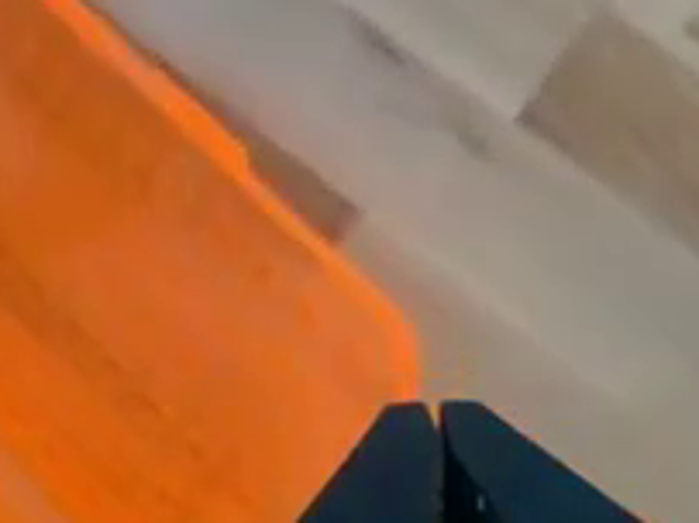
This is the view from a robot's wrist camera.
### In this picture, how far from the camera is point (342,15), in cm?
32.1cm

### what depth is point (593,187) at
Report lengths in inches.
11.7in

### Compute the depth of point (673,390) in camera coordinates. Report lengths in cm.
28.7cm

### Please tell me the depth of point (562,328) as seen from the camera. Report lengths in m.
0.296m

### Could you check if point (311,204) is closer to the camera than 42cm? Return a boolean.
true

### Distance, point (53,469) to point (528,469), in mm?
267mm

